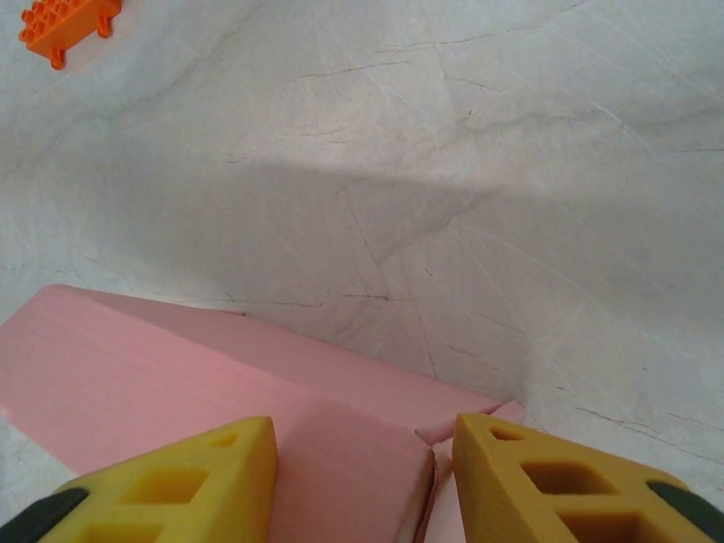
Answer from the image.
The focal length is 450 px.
Q: Checking: how far is the spot at (488, 226) from the spot at (76, 198), in inches?
A: 12.4 inches.
Q: Checking: how far is the spot at (668, 385) from the spot at (451, 309), in inches?
A: 3.1 inches.
Q: Checking: how far is the spot at (508, 368) from the spot at (483, 339), in inches?
A: 0.6 inches.
Q: What is the distance between the camera and the spot at (483, 339), in inches?
A: 7.1 inches.
Q: Depth reading at the spot at (451, 309), in inches?
A: 7.4 inches.
Q: The spot at (488, 226) further away than the spot at (668, 385)? Reply YES or NO.
A: YES.
